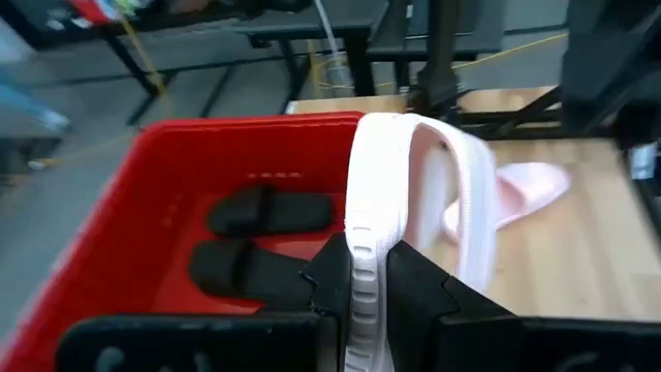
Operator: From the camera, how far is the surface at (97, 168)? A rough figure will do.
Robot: About 246 centimetres.
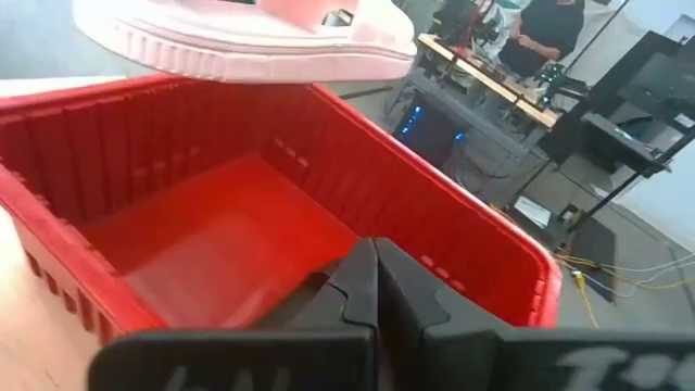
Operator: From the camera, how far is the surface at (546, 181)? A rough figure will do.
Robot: About 346 centimetres.
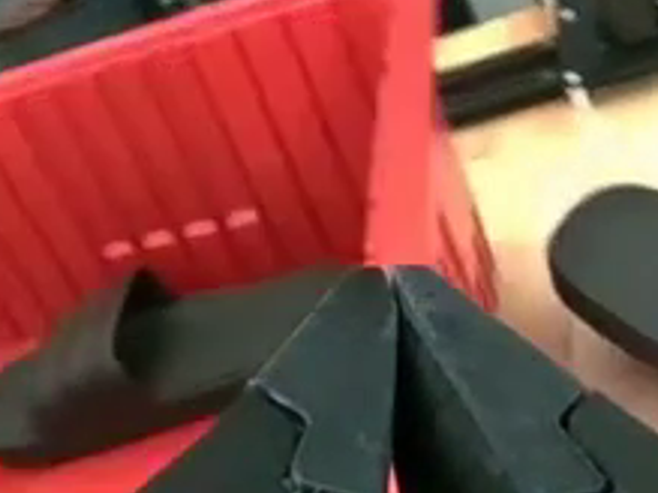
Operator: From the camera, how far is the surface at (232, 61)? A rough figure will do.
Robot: About 59 centimetres.
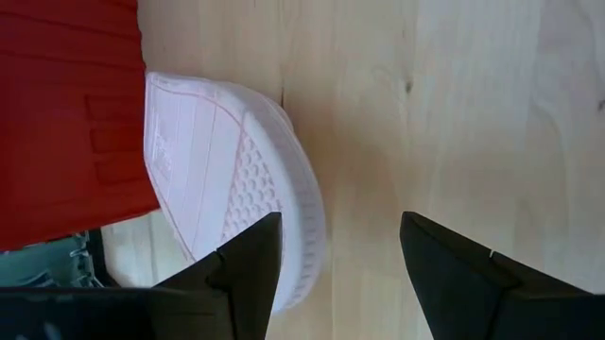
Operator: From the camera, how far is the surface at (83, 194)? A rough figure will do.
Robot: About 29 centimetres.
